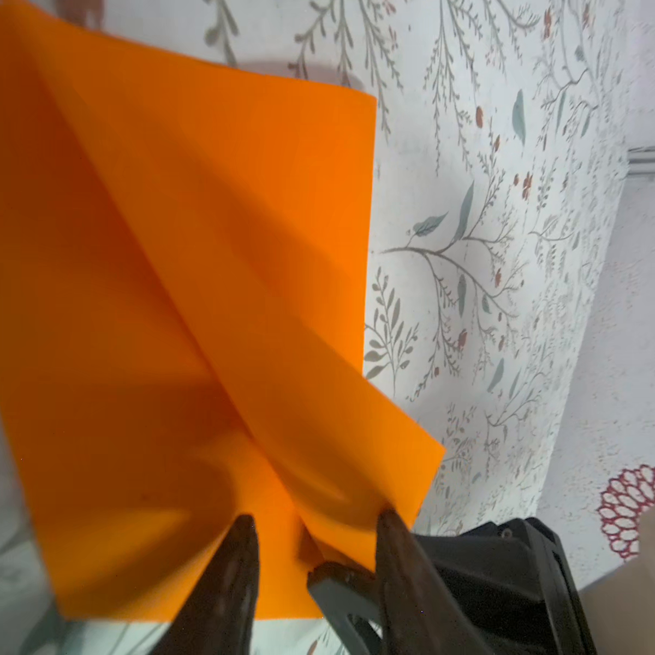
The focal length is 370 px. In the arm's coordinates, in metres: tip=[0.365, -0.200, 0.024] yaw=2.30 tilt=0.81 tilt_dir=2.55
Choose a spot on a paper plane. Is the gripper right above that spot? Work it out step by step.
Paper plane: at (146, 272)
Spot straight below the gripper: (274, 500)
Error right in the picture ≈ -0.027 m
Error up in the picture ≈ 0.064 m
Picture right, in the arm's axes = (cos(yaw), sin(yaw)) = (cos(2.30), sin(2.30)) = (-0.666, 0.746)
Picture up, in the arm's axes = (-sin(yaw), cos(yaw)) = (-0.746, -0.666)
Move = error right × picture right + error up × picture up = -0.027 × (-0.666, 0.746) + 0.064 × (-0.746, -0.666) = (-0.030, -0.063) m
New position = tip + move = (0.365, -0.200) + (-0.030, -0.063) = (0.335, -0.263) m
Length of the move = √((-0.030)² + (-0.063)²) = 0.070 m
Lined up (within 0.02 m)? 0.070 ≥ 0.02, so no
